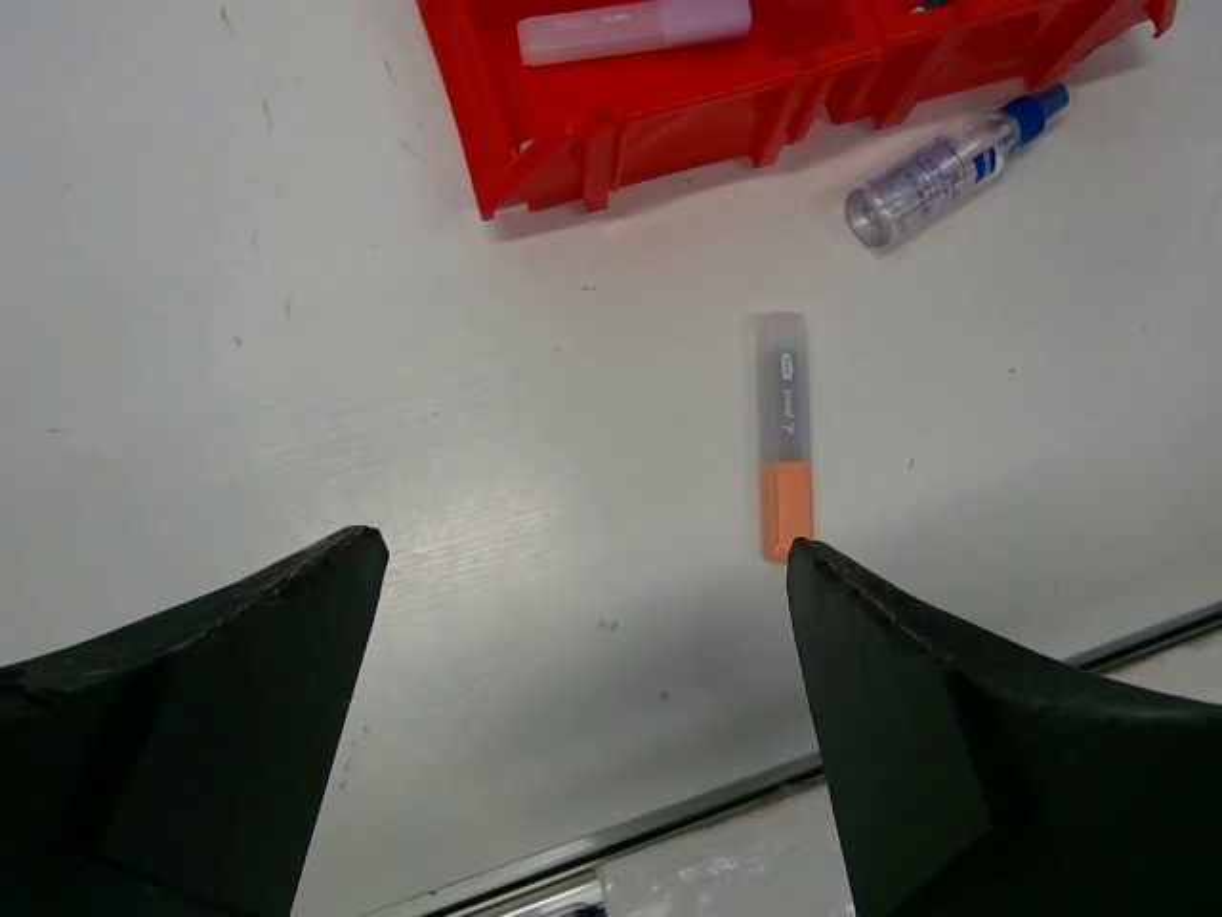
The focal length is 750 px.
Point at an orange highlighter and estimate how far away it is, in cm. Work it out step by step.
Location: (787, 482)
Opposite edges: (761, 438), (810, 437)
Span in the image = √((810 − 761)² + (438 − 437)²) = 49 px
True span ≈ 2.4 cm
Depth = focal length × true span ÷ span in the image = 750 × 2.4 ÷ 49 = 36.7 cm
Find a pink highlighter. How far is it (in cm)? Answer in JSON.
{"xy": [541, 42], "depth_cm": 36.8}
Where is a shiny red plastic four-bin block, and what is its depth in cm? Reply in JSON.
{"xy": [569, 132], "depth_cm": 29.6}
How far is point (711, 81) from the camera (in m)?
0.305
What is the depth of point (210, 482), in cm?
34.2
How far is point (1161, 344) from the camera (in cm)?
37.7
